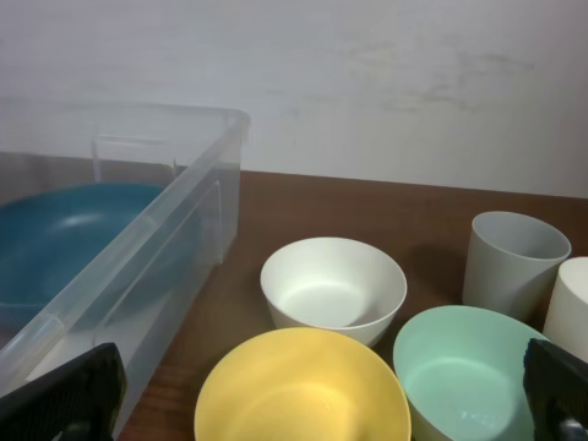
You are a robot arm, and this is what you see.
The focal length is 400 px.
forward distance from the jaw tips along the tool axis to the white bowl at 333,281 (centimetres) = 25.0
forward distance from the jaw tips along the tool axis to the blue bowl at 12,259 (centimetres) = 24.7
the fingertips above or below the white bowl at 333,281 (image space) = below
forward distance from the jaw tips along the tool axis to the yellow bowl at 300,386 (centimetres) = 13.3
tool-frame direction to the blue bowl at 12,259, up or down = down
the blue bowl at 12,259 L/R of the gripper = left
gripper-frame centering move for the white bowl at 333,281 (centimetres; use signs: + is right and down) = (+1.6, +14.1)
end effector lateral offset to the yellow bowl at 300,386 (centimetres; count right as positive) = -1.1
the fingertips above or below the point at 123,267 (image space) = below
